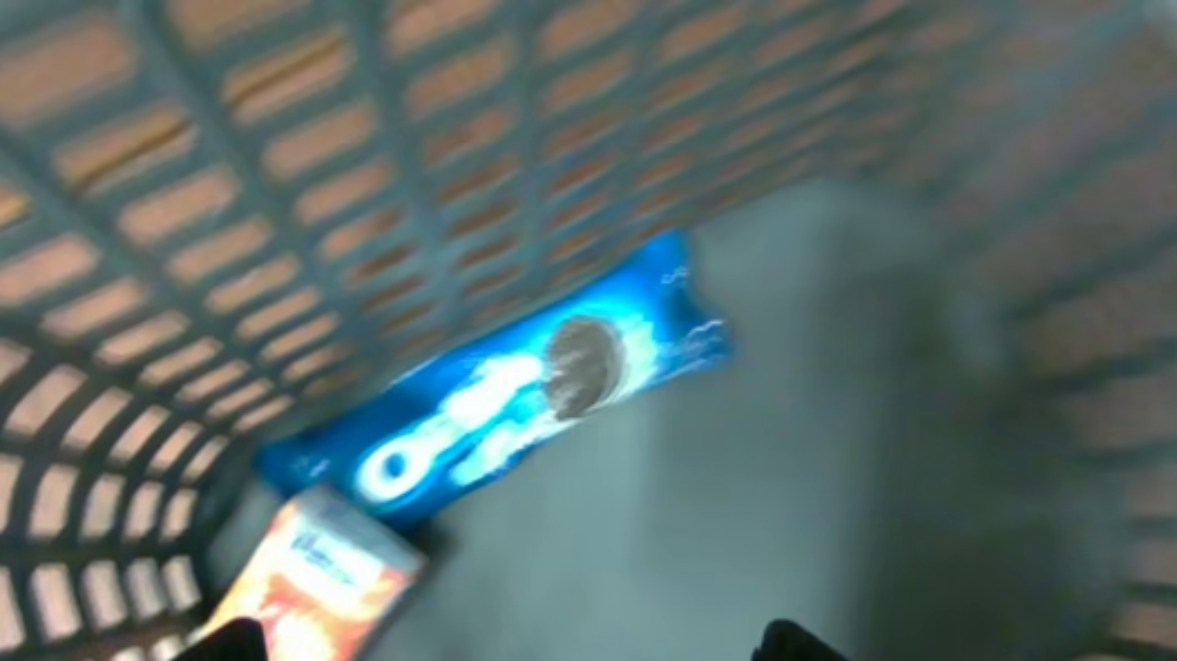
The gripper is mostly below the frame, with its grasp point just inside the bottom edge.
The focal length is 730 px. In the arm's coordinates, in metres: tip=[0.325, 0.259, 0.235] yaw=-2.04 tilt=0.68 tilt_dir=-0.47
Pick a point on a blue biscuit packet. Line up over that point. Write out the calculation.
Blue biscuit packet: at (447, 427)
Spot straight below the gripper: (500, 595)
Error right in the image ≈ -0.023 m
Error up in the image ≈ 0.068 m
Image right, in the arm's axes = (cos(yaw), sin(yaw)) = (cos(-2.04), sin(-2.04)) = (-0.452, -0.892)
Image up, in the arm's axes = (-sin(yaw), cos(yaw)) = (0.892, -0.452)
Move = error right × image right + error up × image up = -0.023 × (-0.452, -0.892) + 0.068 × (0.892, -0.452) = (0.071, -0.010) m
Goal = tip + move = (0.325, 0.259) + (0.071, -0.010) = (0.396, 0.249) m
Length of the move = √(0.071² + (-0.010)²) = 0.072 m
Lined up before moving (within 0.02 m)? 0.072 ≥ 0.02, so no
